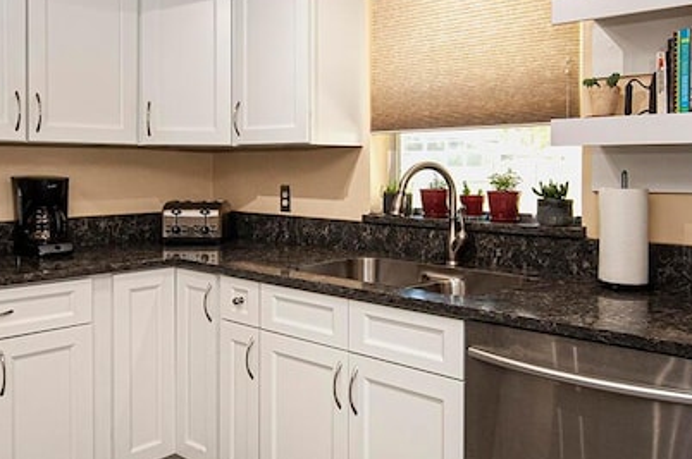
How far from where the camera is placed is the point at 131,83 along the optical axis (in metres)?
3.12

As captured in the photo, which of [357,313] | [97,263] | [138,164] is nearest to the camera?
[357,313]

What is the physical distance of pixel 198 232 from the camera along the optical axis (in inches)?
133

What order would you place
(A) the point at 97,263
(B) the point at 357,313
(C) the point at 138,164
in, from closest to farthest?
(B) the point at 357,313 < (A) the point at 97,263 < (C) the point at 138,164

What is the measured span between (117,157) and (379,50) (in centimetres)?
139

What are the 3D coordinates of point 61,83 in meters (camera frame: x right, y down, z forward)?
(-1.16, -0.60, 2.88)

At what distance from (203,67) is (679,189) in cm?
204

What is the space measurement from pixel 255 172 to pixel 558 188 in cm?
165

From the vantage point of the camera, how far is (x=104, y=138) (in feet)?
10.0

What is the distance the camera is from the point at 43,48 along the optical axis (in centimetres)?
282

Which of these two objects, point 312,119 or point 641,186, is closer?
point 641,186

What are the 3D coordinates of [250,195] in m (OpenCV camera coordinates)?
(-0.49, -0.18, 3.64)

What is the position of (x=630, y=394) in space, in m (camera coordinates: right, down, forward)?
(0.65, 0.38, 1.62)

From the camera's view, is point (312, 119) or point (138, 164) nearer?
point (312, 119)

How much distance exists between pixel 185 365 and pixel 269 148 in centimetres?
108

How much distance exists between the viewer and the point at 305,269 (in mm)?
2690

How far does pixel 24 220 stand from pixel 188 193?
96cm

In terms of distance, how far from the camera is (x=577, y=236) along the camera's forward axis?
2397 mm

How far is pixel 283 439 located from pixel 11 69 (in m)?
1.73

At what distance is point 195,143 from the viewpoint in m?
3.21

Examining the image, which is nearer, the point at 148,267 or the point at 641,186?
the point at 641,186

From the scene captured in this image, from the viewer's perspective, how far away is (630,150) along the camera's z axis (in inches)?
89.0

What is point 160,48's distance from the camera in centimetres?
315
